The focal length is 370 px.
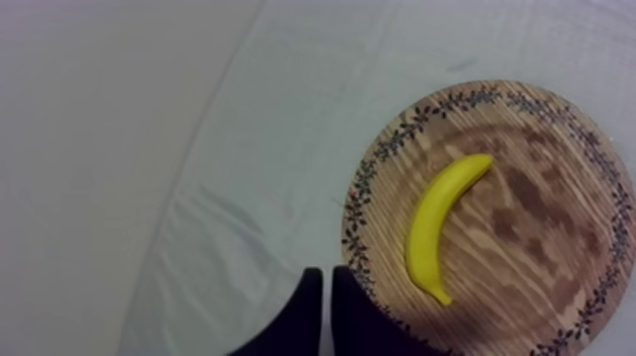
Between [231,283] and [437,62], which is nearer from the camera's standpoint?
[437,62]

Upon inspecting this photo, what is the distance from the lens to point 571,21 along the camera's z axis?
34.1cm

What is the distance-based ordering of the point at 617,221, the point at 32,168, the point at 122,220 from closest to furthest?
the point at 617,221 < the point at 32,168 < the point at 122,220

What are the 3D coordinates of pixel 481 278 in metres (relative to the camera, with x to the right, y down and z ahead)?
(0.173, 0.103, 0.350)

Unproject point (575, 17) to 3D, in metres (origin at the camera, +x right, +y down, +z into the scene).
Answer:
(0.322, -0.204, 0.338)

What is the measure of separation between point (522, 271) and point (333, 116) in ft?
0.99

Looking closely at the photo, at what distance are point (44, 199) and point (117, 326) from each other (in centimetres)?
25.7

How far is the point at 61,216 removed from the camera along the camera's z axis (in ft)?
1.26

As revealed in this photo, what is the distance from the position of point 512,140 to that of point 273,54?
37.4 centimetres

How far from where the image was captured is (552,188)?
32.7 centimetres

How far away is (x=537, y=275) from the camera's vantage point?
0.32 m

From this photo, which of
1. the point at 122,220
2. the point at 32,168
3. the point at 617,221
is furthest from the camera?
the point at 122,220

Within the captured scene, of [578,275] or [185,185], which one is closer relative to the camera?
[578,275]

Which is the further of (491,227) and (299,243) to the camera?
(299,243)

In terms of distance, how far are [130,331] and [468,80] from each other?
0.64m

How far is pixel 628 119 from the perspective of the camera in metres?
0.30

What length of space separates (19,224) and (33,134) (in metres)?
0.11

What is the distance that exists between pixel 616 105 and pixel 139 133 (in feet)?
1.96

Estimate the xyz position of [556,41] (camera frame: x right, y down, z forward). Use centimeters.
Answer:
(28.9, -16.9, 34.9)

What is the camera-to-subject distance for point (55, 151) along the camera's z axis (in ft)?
1.19

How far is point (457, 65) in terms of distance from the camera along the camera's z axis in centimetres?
40.9

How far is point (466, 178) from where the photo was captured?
36.2cm

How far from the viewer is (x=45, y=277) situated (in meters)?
0.38
